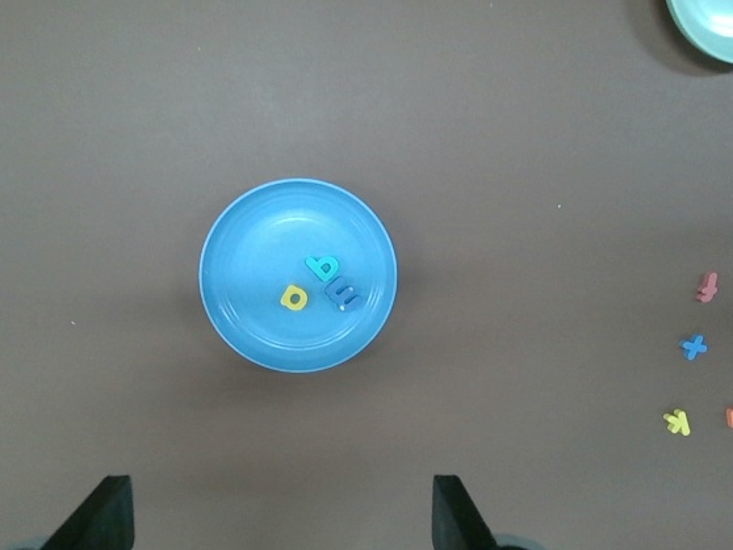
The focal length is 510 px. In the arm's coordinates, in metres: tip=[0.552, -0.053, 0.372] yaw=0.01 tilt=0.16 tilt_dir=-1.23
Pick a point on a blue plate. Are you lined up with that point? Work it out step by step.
Blue plate: at (300, 263)
Where the gripper would land: (287, 269)
Gap right in the picture ≈ 0.013 m
Gap up in the picture ≈ 0.006 m
Picture right, in the arm's axes = (cos(yaw), sin(yaw)) = (cos(0.01), sin(0.01)) = (1.000, 0.010)
Picture up, in the arm's axes = (-sin(yaw), cos(yaw)) = (-0.010, 1.000)
Move = gap right × picture right + gap up × picture up = 0.013 × (1.000, 0.010) + 0.006 × (-0.010, 1.000) = (0.013, 0.006) m
Goal = tip + move = (0.552, -0.053) + (0.013, 0.006) = (0.565, -0.047) m
Distance to move = √(0.013² + 0.006²) = 0.014 m
Lined up (within 0.02 m)? 0.014 < 0.02, so yes
